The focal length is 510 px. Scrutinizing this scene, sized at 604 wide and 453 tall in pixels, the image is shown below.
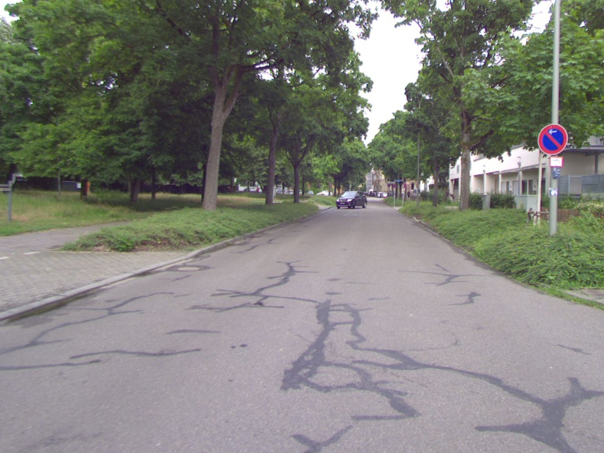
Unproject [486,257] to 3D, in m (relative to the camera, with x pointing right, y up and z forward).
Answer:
(4.37, -0.70, 11.80)

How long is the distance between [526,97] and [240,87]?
35.6 feet

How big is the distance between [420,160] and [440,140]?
357 cm

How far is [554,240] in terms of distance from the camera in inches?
370

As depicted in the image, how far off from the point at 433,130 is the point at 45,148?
23.7 m

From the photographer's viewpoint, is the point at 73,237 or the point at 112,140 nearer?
the point at 73,237

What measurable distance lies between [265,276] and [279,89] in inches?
555

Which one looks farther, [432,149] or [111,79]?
[432,149]

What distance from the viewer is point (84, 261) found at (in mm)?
10263

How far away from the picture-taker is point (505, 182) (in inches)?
1755

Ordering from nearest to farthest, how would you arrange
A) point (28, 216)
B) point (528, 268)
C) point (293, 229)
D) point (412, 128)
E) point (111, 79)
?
point (528, 268) → point (28, 216) → point (293, 229) → point (111, 79) → point (412, 128)

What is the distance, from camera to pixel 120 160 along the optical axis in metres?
22.2

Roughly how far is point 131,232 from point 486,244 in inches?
352

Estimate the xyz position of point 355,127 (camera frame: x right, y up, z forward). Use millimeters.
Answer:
(4020, 7117, 37025)

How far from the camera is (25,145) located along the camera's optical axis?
2280cm

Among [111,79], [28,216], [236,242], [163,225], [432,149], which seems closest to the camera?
[163,225]

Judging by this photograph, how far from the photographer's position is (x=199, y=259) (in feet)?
37.9

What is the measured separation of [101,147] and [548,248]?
1886 cm

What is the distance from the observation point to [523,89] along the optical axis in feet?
41.9

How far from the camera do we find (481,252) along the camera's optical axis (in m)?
12.4

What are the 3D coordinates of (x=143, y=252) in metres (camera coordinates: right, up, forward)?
(-3.56, -0.57, 11.77)

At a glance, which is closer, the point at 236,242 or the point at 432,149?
the point at 236,242

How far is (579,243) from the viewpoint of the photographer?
902cm
